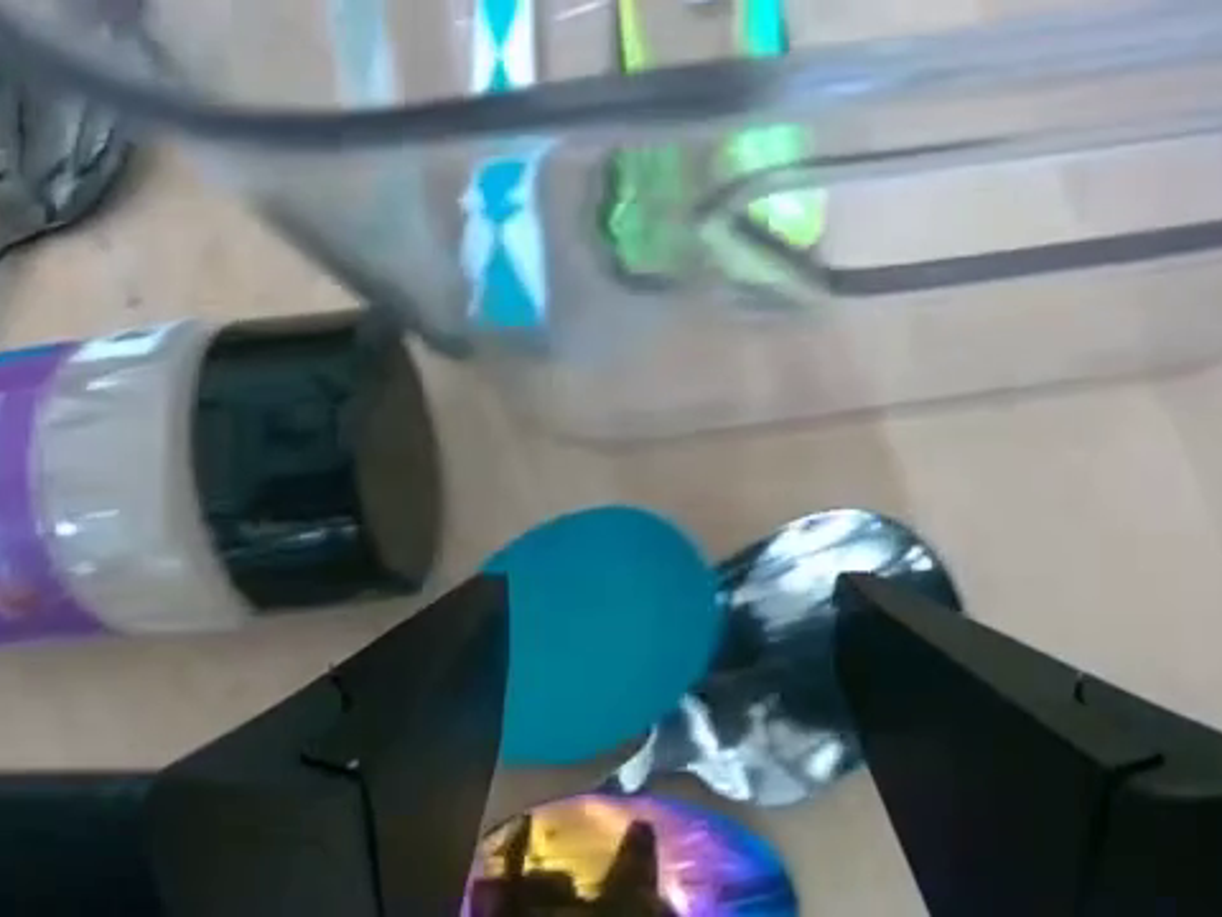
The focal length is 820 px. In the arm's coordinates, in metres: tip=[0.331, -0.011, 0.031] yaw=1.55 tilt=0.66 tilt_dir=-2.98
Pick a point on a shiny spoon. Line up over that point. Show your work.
Shiny spoon: pixel (795, 592)
Where the gripper would land: (673, 610)
Gap right in the picture ≈ 0.018 m
Gap up in the picture ≈ 0.003 m
Picture right, in the arm's axes = (cos(yaw), sin(yaw)) = (cos(1.55), sin(1.55)) = (0.021, 1.000)
Picture up, in the arm's axes = (-sin(yaw), cos(yaw)) = (-1.000, 0.021)
Move = gap right × picture right + gap up × picture up = 0.018 × (0.021, 1.000) + 0.003 × (-1.000, 0.021) = (-0.003, 0.018) m
New position = tip + move = (0.331, -0.011) + (-0.003, 0.018) = (0.328, 0.007) m
Length of the move = √((-0.003)² + 0.018²) = 0.018 m
Lined up to begin with (within 0.02 m)? 0.018 < 0.02, so yes
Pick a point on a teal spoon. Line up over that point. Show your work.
Teal spoon: pixel (591, 666)
Where the gripper would land: (673, 610)
Gap right in the picture ≈ -0.012 m
Gap up in the picture ≈ -0.007 m
Picture right, in the arm's axes = (cos(yaw), sin(yaw)) = (cos(1.55), sin(1.55)) = (0.021, 1.000)
Picture up, in the arm's axes = (-sin(yaw), cos(yaw)) = (-1.000, 0.021)
Move = gap right × picture right + gap up × picture up = -0.012 × (0.021, 1.000) + (-0.007) × (-1.000, 0.021) = (0.007, -0.012) m
New position = tip + move = (0.331, -0.011) + (0.007, -0.012) = (0.338, -0.023) m
Length of the move = √(0.007² + (-0.012)²) = 0.014 m
Lined up to begin with (within 0.02 m)? 0.014 < 0.02, so yes
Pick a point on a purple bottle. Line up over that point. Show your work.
Purple bottle: pixel (75, 510)
Where the gripper would land: (673, 610)
Gap right in the picture ≈ -0.076 m
Gap up in the picture ≈ 0.011 m
Picture right, in the arm's axes = (cos(yaw), sin(yaw)) = (cos(1.55), sin(1.55)) = (0.021, 1.000)
Picture up, in the arm's axes = (-sin(yaw), cos(yaw)) = (-1.000, 0.021)
Move = gap right × picture right + gap up × picture up = -0.076 × (0.021, 1.000) + 0.011 × (-1.000, 0.021) = (-0.013, -0.076) m
New position = tip + move = (0.331, -0.011) + (-0.013, -0.076) = (0.318, -0.087) m
Length of the move = √((-0.013)² + (-0.076)²) = 0.077 m
Lined up to begin with (within 0.02 m)? 0.077 ≥ 0.02, so no
